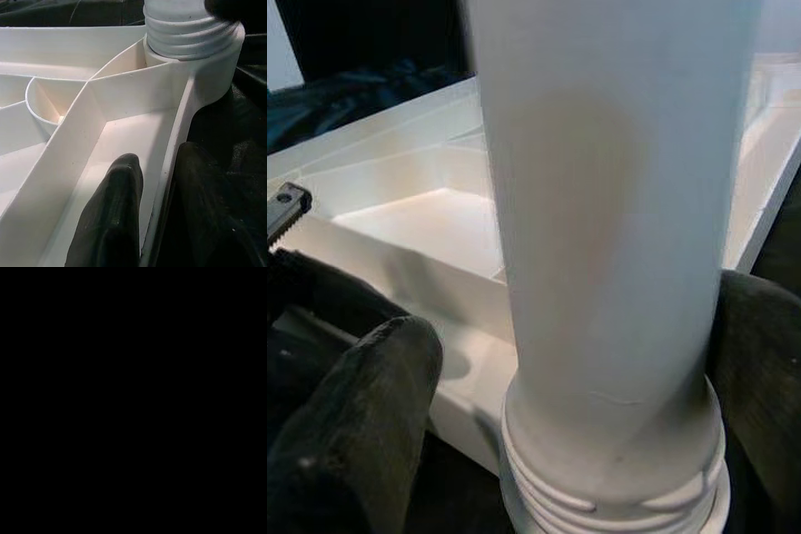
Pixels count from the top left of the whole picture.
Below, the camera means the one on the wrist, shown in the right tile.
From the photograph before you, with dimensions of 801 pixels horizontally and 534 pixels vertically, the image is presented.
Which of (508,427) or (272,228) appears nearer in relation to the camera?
(508,427)

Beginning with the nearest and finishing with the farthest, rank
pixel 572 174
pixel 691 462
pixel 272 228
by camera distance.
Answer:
pixel 572 174, pixel 691 462, pixel 272 228

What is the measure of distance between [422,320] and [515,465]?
3.7 centimetres

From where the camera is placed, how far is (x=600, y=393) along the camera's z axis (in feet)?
0.26

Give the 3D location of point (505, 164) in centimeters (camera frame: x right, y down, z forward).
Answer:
(-0.4, -1.5, 6.4)

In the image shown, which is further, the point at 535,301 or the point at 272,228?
the point at 272,228

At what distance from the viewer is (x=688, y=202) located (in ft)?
0.21

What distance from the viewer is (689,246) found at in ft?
0.22

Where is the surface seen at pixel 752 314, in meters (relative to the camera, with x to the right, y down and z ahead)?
(0.036, 0.008, 0.076)

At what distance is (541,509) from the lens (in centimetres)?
9.5

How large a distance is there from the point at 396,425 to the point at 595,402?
3.4cm

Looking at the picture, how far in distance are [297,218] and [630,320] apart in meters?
0.13

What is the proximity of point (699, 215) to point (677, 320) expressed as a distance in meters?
0.02

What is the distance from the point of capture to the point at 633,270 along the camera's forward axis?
66mm

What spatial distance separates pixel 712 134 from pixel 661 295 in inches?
0.93

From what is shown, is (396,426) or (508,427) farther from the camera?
(508,427)

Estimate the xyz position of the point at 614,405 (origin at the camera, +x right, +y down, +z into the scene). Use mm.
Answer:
(14, 24, 79)

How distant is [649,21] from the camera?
0.173 feet

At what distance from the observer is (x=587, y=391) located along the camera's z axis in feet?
0.26

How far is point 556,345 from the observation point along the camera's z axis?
7.7cm

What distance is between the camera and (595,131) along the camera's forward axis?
5.7 centimetres

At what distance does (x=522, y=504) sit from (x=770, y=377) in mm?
64

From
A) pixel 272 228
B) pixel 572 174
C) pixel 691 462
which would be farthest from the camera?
pixel 272 228
